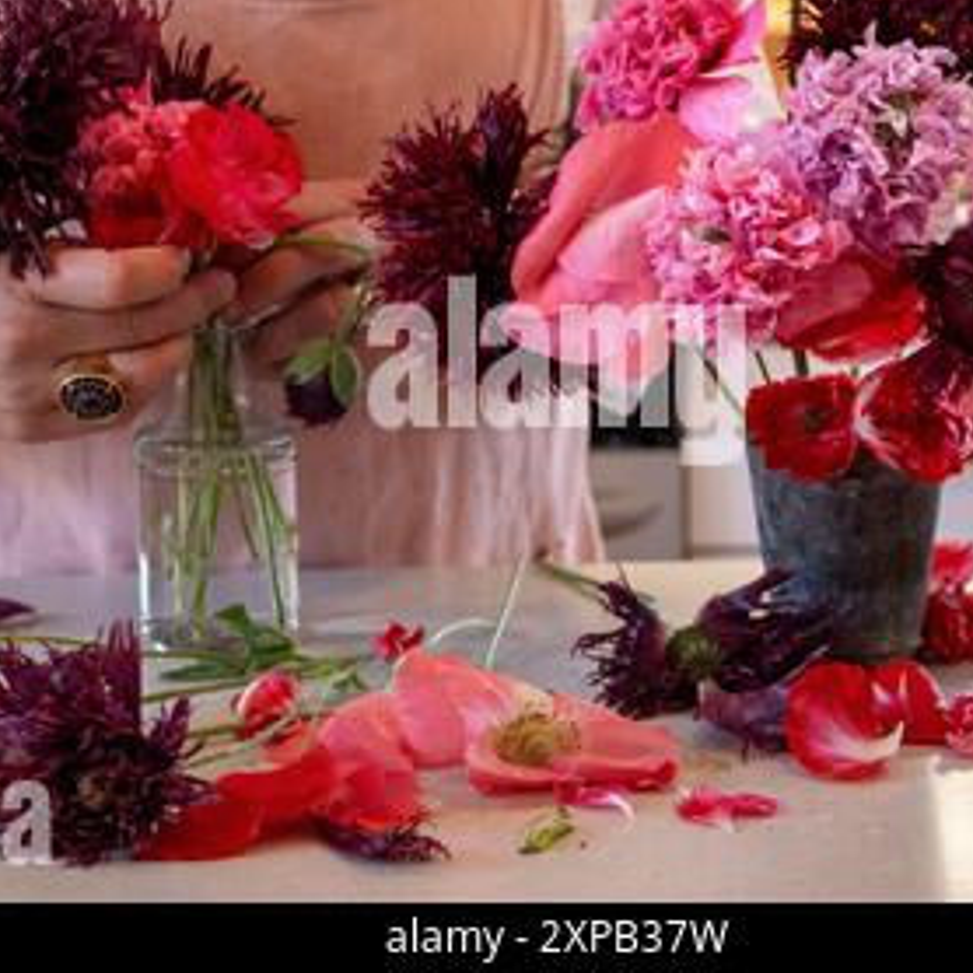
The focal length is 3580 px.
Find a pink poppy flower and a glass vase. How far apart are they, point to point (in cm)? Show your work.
Pink poppy flower: at (523, 733), depth ≈ 136.3 cm
Glass vase: at (215, 509), depth ≈ 153.0 cm
Gap across the image ≈ 15.6 cm
Depth gap = 153.0 - 136.3 = 16.7 cm
Straight-line distance = sqrt(gap across the image^2 + depth gap^2) = sqrt(15.6^2 + 16.7^2) = 22.9 cm
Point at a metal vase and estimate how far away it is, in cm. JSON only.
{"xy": [852, 551], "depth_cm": 144.4}
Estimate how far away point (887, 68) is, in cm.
131.6
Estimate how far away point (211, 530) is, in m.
1.53
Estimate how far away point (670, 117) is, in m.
1.37
